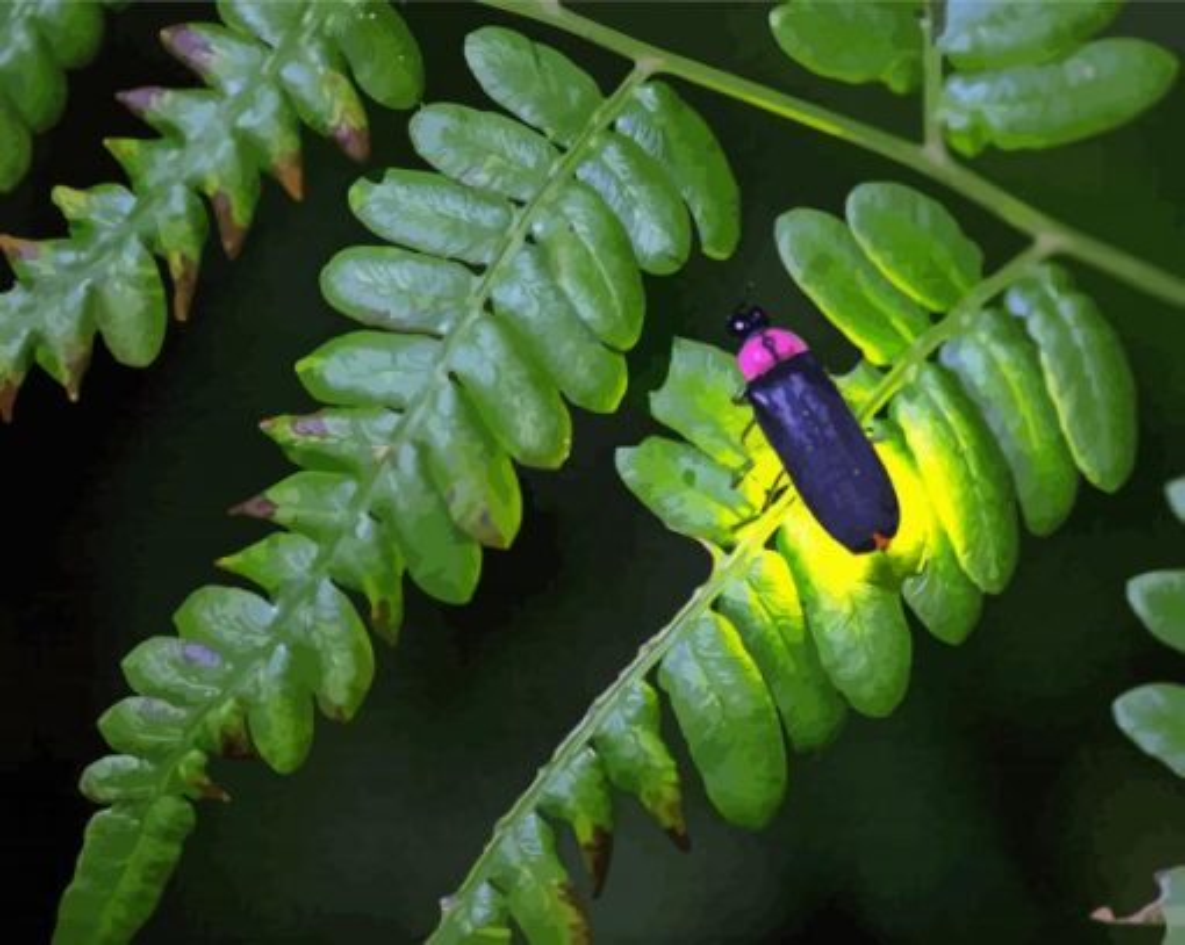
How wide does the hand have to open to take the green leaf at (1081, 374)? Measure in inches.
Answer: 0.2 in
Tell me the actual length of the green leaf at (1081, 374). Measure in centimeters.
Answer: 1.3 cm
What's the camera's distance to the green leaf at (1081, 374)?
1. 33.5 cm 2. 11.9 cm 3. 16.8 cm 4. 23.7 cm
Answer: 2.
